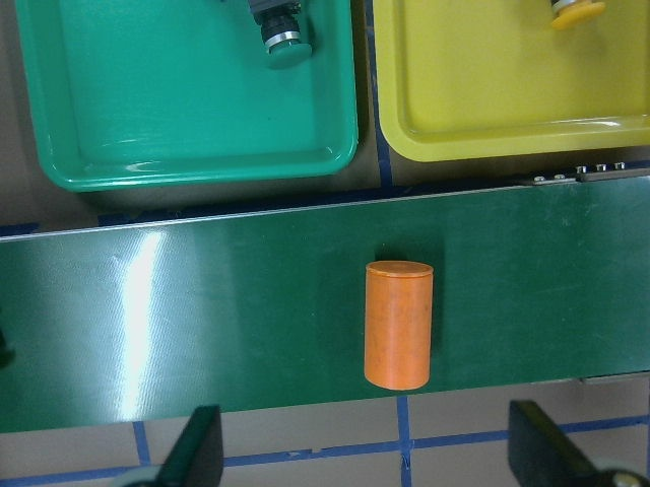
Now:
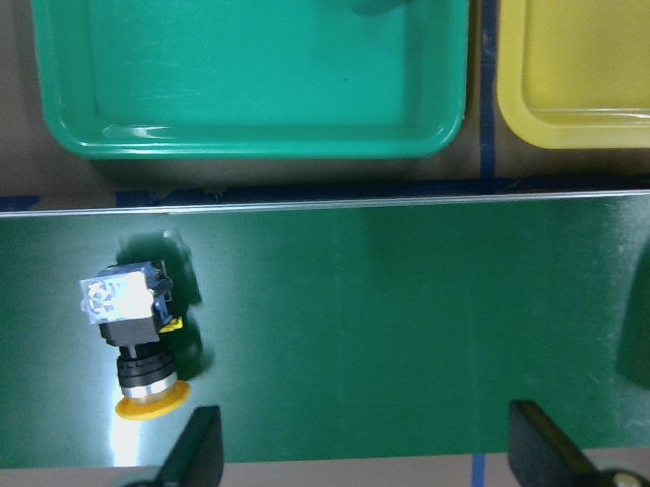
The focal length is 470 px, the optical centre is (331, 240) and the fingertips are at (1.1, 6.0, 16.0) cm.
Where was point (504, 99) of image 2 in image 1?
[385, 126]
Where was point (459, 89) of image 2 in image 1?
[352, 119]
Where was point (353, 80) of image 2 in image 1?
[276, 118]
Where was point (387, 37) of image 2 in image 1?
[298, 85]
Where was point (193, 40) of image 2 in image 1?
[150, 97]
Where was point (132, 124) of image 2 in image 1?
[107, 163]
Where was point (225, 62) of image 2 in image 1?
[176, 112]
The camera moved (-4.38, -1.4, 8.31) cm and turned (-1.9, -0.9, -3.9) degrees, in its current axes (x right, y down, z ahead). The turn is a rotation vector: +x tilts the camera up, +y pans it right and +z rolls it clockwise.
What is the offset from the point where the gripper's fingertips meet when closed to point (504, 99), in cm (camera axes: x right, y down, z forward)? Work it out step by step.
Same point in image 1: (385, 126)
Lens distortion: small
Corrected for the turn = (385, 126) rotated by (1.9, 0.9, 3.9) degrees = (401, 113)
Shift in x = 401 - 504 = -103 px
Pixels from centre = 401 - 331 = 70 px
Depth = (focal length * move right - pixels from centre * move ahead) / shift = (470 * (-4.38) - 70 * 8.31) / (-103) = (-2058.6 - 581.7) / (-103) = -2640.3 / (-103) = 25.6 cm
Right of the camera = (x - centre x) * depth / focal length = (504 - 331) * 25.6 / 470 = 9.4 cm
Down from the camera = (y - centre y) * depth / focal length = (99 - 240) * 25.6 / 470 = -7.7 cm
From the fingertips = (right, down, depth) - fingertips = (9.4, -7.7, 25.6) - (1.1, 6.0, 16.0) = (8.3, -13.7, 9.6) cm
If I closed now, would that point be between the fingertips? no
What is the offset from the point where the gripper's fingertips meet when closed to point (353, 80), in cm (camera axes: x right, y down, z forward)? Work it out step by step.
Same point in image 1: (276, 118)
Lens distortion: small
Corrected for the turn = (276, 118) rotated by (1.9, 0.9, 3.9) degrees = (292, 98)
Shift in x = 292 - 353 = -61 px
Pixels from centre = 292 - 331 = -39 px
Depth = (focal length * move right - pixels from centre * move ahead) / shift = (470 * (-4.38) - (-39) * 8.31) / (-61) = (-2058.6 - (-324.09)) / (-61) = -1734.51 / (-61) = 28.4 cm
Right of the camera = (x - centre x) * depth / focal length = (353 - 331) * 28.4 / 470 = 1.3 cm
Down from the camera = (y - centre y) * depth / focal length = (80 - 240) * 28.4 / 470 = -9.7 cm
From the fingertips = (right, down, depth) - fingertips = (1.3, -9.7, 28.4) - (1.1, 6.0, 16.0) = (0.2, -15.7, 12.4) cm
If I closed now, would that point be between the fingertips? no
